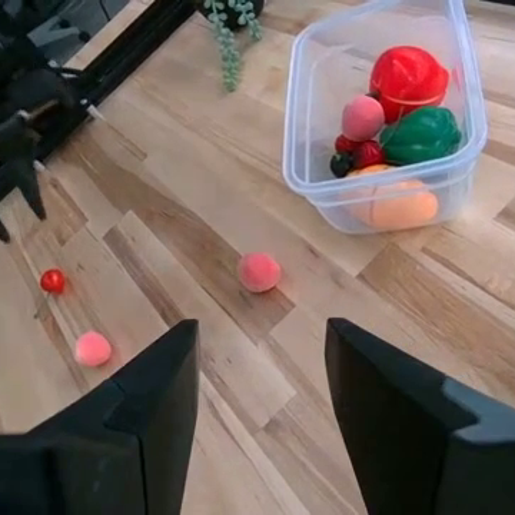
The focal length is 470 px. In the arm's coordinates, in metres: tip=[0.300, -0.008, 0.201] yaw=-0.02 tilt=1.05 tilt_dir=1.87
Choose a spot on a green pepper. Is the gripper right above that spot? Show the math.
Green pepper: pixel (421, 138)
Spot straight below the gripper: (425, 480)
Offset right in the picture: about 0.054 m
Offset up in the picture: about 0.206 m
Picture right, in the arm's axes = (cos(yaw), sin(yaw)) = (cos(-0.02), sin(-0.02)) = (1.000, -0.020)
Picture up, in the arm's axes = (-sin(yaw), cos(yaw)) = (0.020, 1.000)
Move = offset right * picture right + offset up * picture up = 0.054 * (1.000, -0.020) + 0.206 * (0.020, 1.000) = (0.058, 0.205) m
New position = tip + move = (0.300, -0.008) + (0.058, 0.205) = (0.358, 0.197) m
Length of the move = sqrt(0.058^2 + 0.205^2) = 0.213 m
Lined up (within 0.02 m)? 0.213 >= 0.02, so no
